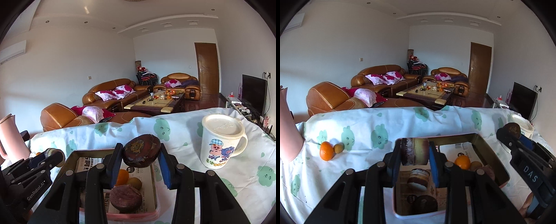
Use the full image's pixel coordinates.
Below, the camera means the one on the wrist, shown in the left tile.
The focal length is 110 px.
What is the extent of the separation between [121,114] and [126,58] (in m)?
3.192

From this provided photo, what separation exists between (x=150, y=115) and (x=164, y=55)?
11.163ft

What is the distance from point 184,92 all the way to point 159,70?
1.873 m

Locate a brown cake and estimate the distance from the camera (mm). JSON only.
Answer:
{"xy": [126, 196], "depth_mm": 117}

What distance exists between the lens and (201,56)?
3.018 meters

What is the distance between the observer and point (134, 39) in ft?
12.568

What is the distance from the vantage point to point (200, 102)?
2.835m

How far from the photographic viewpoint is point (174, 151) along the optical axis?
0.249 meters

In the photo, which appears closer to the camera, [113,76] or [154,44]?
[113,76]

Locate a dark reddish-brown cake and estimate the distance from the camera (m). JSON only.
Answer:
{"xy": [141, 150], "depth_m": 0.099}

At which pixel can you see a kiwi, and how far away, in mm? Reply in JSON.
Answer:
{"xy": [134, 183], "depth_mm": 164}

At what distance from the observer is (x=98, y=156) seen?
0.242 meters

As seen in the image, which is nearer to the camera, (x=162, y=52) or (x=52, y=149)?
(x=52, y=149)

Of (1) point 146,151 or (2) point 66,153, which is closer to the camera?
(1) point 146,151

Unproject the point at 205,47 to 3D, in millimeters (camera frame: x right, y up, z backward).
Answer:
(2549, 2733, -2762)

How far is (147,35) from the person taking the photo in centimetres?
351.0

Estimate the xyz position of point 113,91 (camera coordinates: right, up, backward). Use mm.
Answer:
(-652, 713, -2651)

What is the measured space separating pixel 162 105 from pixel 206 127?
144.1 centimetres

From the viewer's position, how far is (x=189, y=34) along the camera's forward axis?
2.802 meters

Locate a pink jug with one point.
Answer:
[10, 137]

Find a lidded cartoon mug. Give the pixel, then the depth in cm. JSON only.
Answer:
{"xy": [222, 141], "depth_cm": 13.5}

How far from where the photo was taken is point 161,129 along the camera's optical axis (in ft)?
0.905
